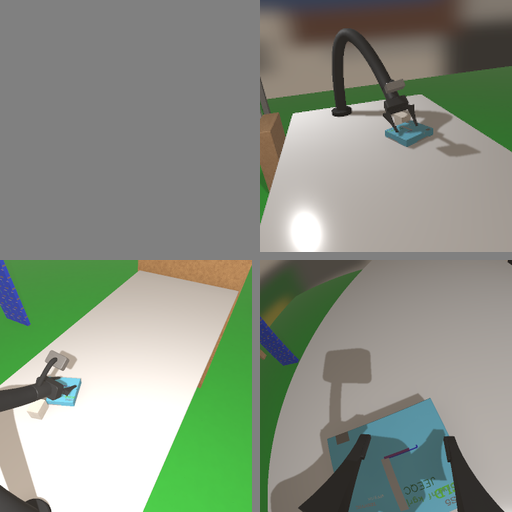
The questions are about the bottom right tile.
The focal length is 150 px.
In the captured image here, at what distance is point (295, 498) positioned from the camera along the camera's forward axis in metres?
0.156

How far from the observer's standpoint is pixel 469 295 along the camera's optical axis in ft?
0.851

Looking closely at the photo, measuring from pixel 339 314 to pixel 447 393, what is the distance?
321 mm

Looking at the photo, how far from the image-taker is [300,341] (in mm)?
2204

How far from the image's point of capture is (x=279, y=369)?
2024mm

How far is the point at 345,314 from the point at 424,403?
0.987ft

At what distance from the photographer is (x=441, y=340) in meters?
0.213

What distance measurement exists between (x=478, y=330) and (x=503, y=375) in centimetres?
9.0

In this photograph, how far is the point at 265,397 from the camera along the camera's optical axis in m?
1.827

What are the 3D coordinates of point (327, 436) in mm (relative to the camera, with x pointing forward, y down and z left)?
(190, 65, 80)

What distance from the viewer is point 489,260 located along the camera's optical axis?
1.236 feet

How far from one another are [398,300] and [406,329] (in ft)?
0.370

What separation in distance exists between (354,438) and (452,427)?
0.341 ft

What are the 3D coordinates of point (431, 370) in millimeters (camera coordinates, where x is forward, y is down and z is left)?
(192, -20, -58)

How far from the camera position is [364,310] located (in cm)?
31.9

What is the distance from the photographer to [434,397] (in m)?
0.173

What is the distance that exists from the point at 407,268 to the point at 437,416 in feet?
1.693

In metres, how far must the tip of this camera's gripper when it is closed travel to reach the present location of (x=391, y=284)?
0.409

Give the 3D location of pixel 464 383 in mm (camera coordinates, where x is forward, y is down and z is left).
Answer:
(170, -3, -94)

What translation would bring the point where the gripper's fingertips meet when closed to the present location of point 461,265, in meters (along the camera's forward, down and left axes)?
(0.246, -0.463, -0.222)
